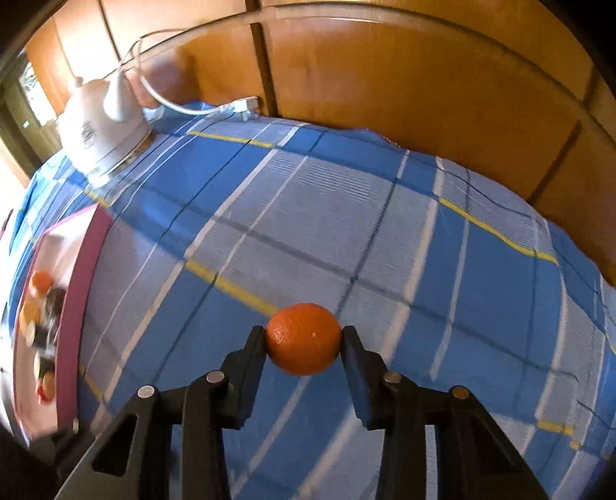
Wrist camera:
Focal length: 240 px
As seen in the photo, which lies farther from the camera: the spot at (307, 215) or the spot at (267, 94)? spot at (267, 94)
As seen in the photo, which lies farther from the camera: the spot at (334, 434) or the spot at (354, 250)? spot at (354, 250)
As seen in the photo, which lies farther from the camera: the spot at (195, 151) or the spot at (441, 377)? spot at (195, 151)
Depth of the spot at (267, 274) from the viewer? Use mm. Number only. 172
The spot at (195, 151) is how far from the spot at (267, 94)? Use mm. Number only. 130
